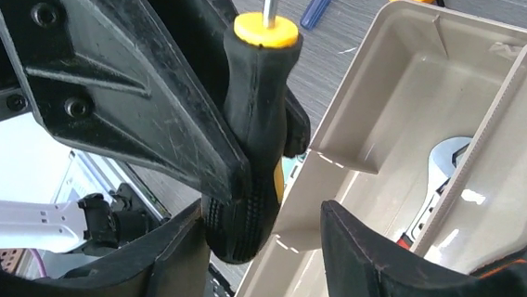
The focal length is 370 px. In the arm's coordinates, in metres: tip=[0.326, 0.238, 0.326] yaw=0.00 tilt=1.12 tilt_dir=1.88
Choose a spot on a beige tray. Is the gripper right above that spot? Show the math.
Beige tray: pixel (510, 188)
Where the gripper would land: (415, 215)
Error right in the image ≈ 0.089 m
Error up in the image ≈ 0.017 m
Image right, in the arm's axes = (cos(yaw), sin(yaw)) = (cos(0.00), sin(0.00)) = (1.000, 0.000)
Image up, in the arm's axes = (-sin(yaw), cos(yaw)) = (0.000, 1.000)
Move = error right × image right + error up × image up = 0.089 × (1.000, 0.000) + 0.017 × (0.000, 1.000) = (0.089, 0.017) m
Goal = tip + move = (0.326, 0.238) + (0.089, 0.017) = (0.415, 0.255) m
Distance to move = √(0.089² + 0.017²) = 0.091 m
Lined up (within 0.02 m)? 0.091 ≥ 0.02, so no
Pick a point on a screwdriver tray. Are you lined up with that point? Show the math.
Screwdriver tray: pixel (430, 68)
Where the gripper would land: (415, 215)
Error right in the image ≈ 0.027 m
Error up in the image ≈ 0.165 m
Image right, in the arm's axes = (cos(yaw), sin(yaw)) = (cos(0.00), sin(0.00)) = (1.000, 0.000)
Image up, in the arm's axes = (-sin(yaw), cos(yaw)) = (0.000, 1.000)
Move = error right × image right + error up × image up = 0.027 × (1.000, 0.000) + 0.165 × (0.000, 1.000) = (0.027, 0.165) m
Goal = tip + move = (0.326, 0.238) + (0.027, 0.165) = (0.353, 0.403) m
Distance to move = √(0.027² + 0.165²) = 0.167 m
Lined up (within 0.02 m)? 0.167 ≥ 0.02, so no
